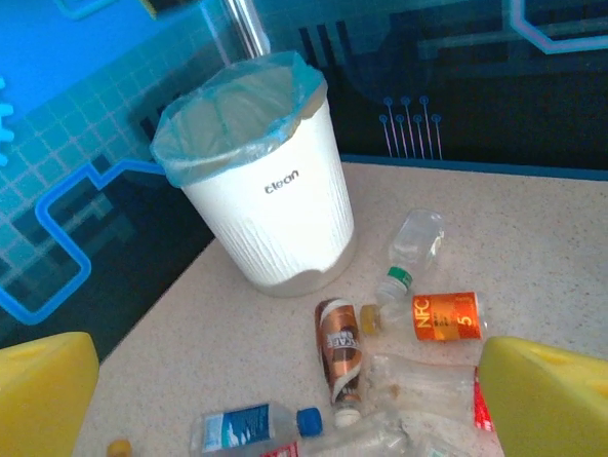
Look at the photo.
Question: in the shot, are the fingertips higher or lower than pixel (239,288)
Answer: lower

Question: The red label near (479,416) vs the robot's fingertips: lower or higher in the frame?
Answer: lower

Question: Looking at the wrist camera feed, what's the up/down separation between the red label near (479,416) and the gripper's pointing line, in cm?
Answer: 30.0 cm down

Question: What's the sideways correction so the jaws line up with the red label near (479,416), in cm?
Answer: 20.0 cm to the right

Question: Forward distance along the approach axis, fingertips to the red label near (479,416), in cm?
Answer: 20.1 cm

